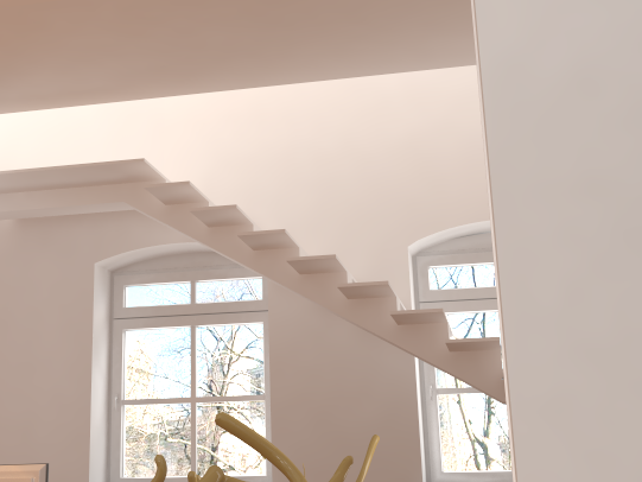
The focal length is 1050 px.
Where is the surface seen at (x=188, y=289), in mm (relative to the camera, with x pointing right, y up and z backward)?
(-1231, -444, -9732)

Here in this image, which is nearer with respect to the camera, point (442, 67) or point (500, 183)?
point (500, 183)

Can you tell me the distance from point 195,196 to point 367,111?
1.54m

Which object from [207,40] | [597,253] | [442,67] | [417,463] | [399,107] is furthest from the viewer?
[399,107]

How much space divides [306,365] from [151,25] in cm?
279

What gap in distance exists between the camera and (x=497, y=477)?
7238 millimetres

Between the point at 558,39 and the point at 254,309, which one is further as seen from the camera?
the point at 254,309

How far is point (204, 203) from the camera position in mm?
6930

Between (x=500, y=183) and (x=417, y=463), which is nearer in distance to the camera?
(x=500, y=183)

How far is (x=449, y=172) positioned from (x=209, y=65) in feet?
6.88

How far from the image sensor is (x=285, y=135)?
7.65 metres

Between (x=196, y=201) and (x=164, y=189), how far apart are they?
36 centimetres

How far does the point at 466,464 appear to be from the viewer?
9.01 m

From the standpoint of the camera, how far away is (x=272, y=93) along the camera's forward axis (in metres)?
7.74

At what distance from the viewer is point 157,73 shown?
20.1 feet

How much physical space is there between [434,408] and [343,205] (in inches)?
60.0

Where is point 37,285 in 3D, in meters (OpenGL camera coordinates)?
(-2.10, -0.33, -7.73)

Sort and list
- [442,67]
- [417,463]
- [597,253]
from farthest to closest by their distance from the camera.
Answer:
[417,463], [442,67], [597,253]

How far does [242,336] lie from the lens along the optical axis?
9.55 meters

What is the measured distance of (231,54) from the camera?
19.4 ft

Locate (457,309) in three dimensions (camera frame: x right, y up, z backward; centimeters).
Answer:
(95, -47, -751)

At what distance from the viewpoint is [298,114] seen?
7.67 meters

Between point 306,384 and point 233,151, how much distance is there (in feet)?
5.81
